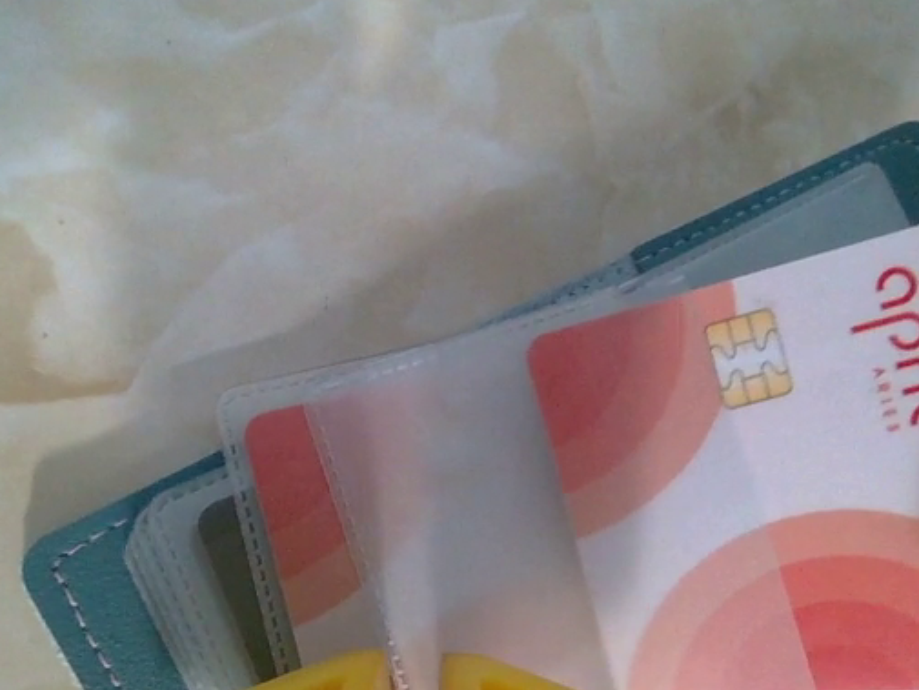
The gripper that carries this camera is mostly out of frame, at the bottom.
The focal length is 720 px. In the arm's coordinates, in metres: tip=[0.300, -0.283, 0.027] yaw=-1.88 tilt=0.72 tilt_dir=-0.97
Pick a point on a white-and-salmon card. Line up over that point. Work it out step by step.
White-and-salmon card: at (750, 428)
Going straight down, the gripper lands at: (410, 687)
Gap right in the picture ≈ 0.033 m
Gap up in the picture ≈ 0.034 m
Picture right, in the arm's axes = (cos(yaw), sin(yaw)) = (cos(-1.88), sin(-1.88)) = (-0.304, -0.953)
Picture up, in the arm's axes = (-sin(yaw), cos(yaw)) = (0.953, -0.304)
Move = gap right × picture right + gap up × picture up = 0.033 × (-0.304, -0.953) + 0.034 × (0.953, -0.304) = (0.022, -0.042) m
Target = tip + move = (0.300, -0.283) + (0.022, -0.042) = (0.322, -0.325) m
Distance to move = √(0.022² + (-0.042)²) = 0.047 m
Lined up before the move (within 0.02 m)? 0.047 ≥ 0.02, so no
